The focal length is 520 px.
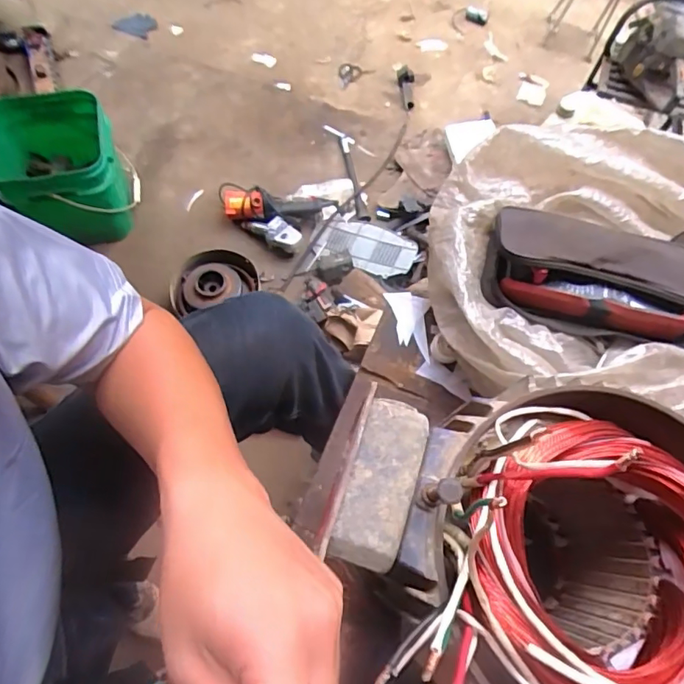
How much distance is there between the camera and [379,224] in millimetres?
1672

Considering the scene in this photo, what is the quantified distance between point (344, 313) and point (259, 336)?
3.235 feet

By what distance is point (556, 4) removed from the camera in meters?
2.046

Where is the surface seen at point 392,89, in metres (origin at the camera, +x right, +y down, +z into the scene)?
(0.213, -1.061, 2.137)

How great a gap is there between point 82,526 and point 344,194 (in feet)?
4.486

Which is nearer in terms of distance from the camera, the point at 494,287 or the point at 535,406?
the point at 535,406

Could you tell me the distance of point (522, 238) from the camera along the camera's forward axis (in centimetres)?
54.3

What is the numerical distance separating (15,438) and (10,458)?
0.048 ft

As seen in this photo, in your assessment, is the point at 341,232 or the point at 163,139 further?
the point at 163,139

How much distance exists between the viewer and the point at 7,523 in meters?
0.360

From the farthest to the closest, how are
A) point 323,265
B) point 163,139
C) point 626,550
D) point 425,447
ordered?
point 163,139 > point 323,265 > point 626,550 > point 425,447

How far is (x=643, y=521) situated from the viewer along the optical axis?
15.32 inches

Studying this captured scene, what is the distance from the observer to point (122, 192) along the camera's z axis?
1.621 meters

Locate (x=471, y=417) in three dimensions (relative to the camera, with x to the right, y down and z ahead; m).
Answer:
(0.091, 0.052, 0.364)

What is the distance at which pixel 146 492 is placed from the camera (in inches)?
22.54

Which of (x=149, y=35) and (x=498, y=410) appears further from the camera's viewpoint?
(x=149, y=35)

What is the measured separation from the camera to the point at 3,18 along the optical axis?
6.823ft

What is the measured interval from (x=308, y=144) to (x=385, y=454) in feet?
5.467

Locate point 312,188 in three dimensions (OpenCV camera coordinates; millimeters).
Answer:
(-98, -516, 1711)

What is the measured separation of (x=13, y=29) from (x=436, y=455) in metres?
2.579

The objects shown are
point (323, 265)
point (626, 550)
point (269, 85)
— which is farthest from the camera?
point (269, 85)

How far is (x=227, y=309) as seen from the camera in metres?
0.478

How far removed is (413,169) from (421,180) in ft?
0.232
